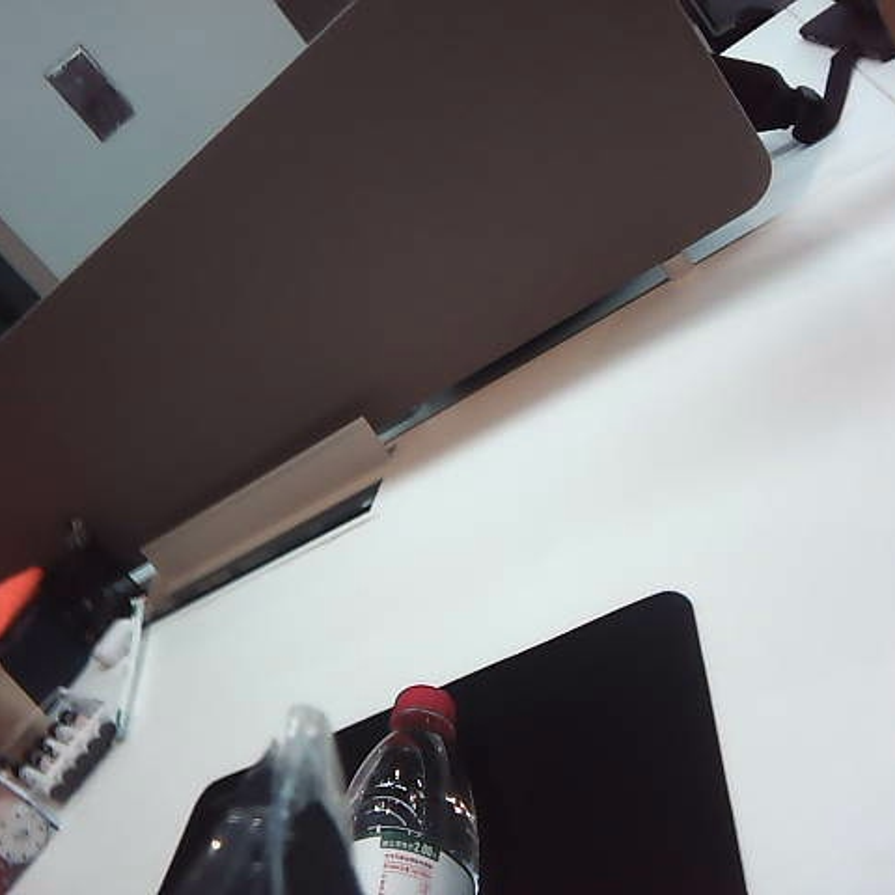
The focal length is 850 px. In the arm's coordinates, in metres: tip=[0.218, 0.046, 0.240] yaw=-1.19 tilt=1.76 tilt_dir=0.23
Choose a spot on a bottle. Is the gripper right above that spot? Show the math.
Bottle: at (413, 812)
Where the gripper would land: below the picture
Offset right in the picture ≈ -0.096 m
Offset up in the picture ≈ 0.212 m
Picture right, in the arm's axes = (cos(yaw), sin(yaw)) = (cos(-1.19), sin(-1.19)) = (0.372, -0.928)
Picture up, in the arm's axes = (-sin(yaw), cos(yaw)) = (0.928, 0.372)
Move = offset right × picture right + offset up × picture up = -0.096 × (0.372, -0.928) + 0.212 × (0.928, 0.372) = (0.161, 0.168) m
Goal = tip + move = (0.218, 0.046) + (0.161, 0.168) = (0.379, 0.214) m
Length of the move = √(0.161² + 0.168²) = 0.233 m
Lined up (within 0.02 m)? 0.233 ≥ 0.02, so no
